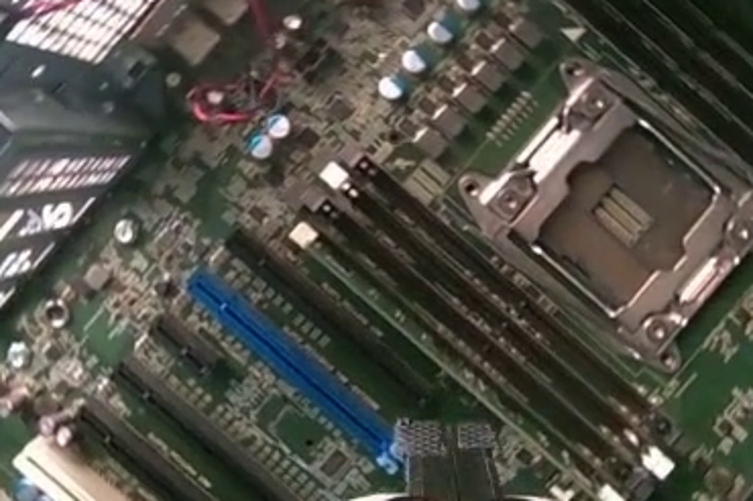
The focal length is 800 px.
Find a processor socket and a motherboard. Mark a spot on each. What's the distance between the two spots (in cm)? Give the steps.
Processor socket: at (621, 208), depth ≈ 29.1 cm
Motherboard: at (536, 188), depth ≈ 28.5 cm
Offset across the image ≈ 3.3 cm
Depth offset = 29.1 − 28.5 = 0.6 cm
Straight-line distance = √(offset across the image² + depth offset²) = √(3.3² + 0.6²) = 3.4 cm
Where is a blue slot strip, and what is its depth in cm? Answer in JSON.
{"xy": [251, 326], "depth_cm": 28.0}
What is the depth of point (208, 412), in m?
0.29
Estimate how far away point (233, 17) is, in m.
0.27
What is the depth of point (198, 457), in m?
0.29
